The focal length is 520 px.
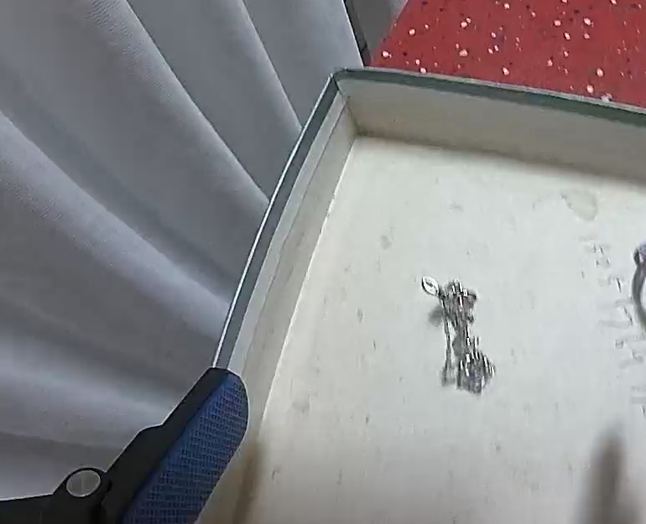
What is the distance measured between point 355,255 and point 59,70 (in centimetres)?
20.1

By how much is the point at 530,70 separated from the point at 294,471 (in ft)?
0.578

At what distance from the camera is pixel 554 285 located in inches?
6.00

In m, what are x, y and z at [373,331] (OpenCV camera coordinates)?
(0.016, 0.022, 0.166)

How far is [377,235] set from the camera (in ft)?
0.584

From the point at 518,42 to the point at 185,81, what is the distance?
0.234m

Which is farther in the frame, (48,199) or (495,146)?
(48,199)

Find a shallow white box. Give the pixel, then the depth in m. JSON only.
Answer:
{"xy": [624, 129], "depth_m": 0.139}

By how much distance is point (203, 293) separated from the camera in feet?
1.380

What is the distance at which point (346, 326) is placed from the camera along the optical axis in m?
0.170

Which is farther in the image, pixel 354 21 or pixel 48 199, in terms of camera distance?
pixel 354 21

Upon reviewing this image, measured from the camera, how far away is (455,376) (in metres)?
0.153

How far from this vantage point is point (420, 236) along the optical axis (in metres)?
0.173

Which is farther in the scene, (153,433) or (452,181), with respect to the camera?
(452,181)

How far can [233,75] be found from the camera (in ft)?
1.209

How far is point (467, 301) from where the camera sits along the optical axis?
0.160 m

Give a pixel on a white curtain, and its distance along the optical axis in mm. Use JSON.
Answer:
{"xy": [36, 70], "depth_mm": 237}

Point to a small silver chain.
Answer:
(462,339)

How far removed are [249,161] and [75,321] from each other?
195mm

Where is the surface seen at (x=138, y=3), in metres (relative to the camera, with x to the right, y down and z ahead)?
(-0.123, -0.151, 0.278)
